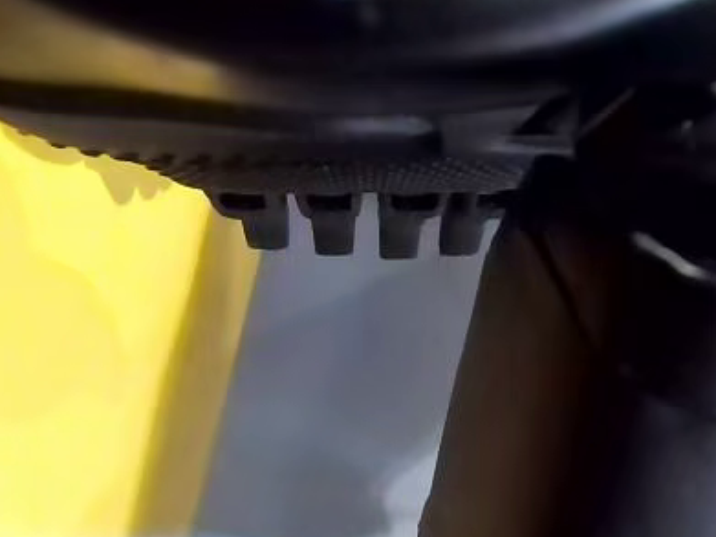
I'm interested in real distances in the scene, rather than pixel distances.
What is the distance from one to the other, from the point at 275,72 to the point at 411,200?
0.201 ft

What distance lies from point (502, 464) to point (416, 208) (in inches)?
2.39

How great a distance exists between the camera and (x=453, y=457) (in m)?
0.075

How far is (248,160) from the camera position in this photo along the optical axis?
0.070m

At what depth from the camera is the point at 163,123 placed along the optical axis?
0.189ft

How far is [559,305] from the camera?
0.167ft

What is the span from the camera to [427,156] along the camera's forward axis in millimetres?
62

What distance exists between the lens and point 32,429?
6.68 inches

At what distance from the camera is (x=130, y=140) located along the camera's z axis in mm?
65

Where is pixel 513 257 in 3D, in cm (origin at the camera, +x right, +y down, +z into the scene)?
(1.8, -0.1, 6.2)

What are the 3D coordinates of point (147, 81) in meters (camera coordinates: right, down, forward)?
(-0.019, -0.017, 0.051)

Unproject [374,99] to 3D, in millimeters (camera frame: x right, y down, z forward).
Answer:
(2, -15, 49)

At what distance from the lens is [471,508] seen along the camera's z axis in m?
0.066

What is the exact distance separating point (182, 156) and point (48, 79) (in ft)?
0.061

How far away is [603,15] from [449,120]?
15mm

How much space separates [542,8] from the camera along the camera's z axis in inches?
1.65

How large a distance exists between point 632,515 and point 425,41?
4.3 centimetres
